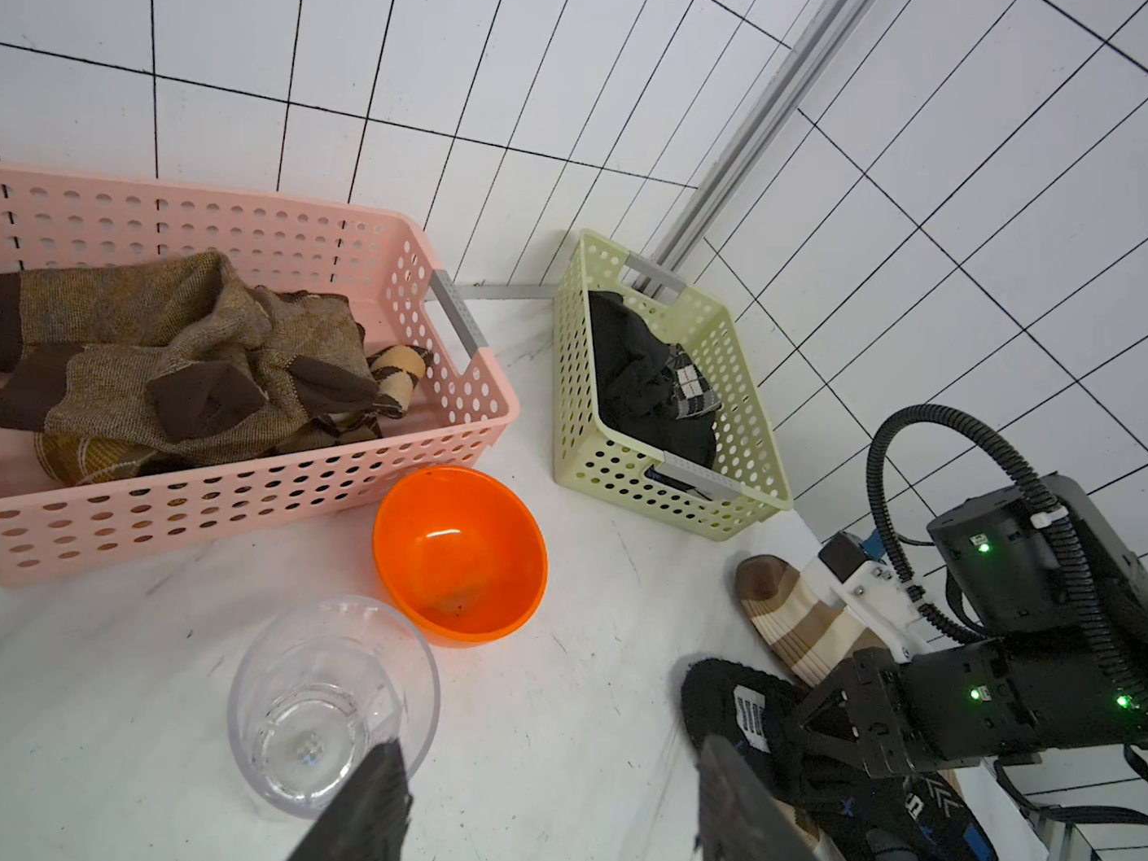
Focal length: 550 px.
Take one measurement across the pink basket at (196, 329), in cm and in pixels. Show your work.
Actual size ~ 22.3 cm
Opposite edges: (190, 186), (205, 540)
Size in pixels = sqrt((205 - 190)**2 + (540 - 186)**2) = 354 px
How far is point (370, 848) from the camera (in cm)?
7.6
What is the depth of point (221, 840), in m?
0.249
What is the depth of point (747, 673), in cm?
44.5
